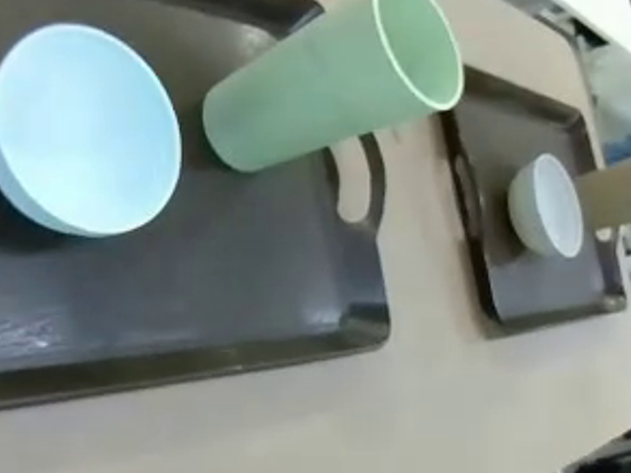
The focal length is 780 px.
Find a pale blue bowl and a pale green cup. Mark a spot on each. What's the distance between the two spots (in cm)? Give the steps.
Pale blue bowl: at (83, 137), depth: about 42.5 cm
Pale green cup: at (370, 65), depth: about 44.2 cm
Difference in the image plane: about 16.9 cm
Depth difference = 44.2 - 42.5 = 1.7 cm
Total distance = sqrt(difference in the image plane^2 + depth difference^2) = sqrt(16.9^2 + 1.7^2) = 17.0 cm
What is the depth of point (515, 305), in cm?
84.2
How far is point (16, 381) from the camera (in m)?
0.402
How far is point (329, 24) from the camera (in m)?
0.461
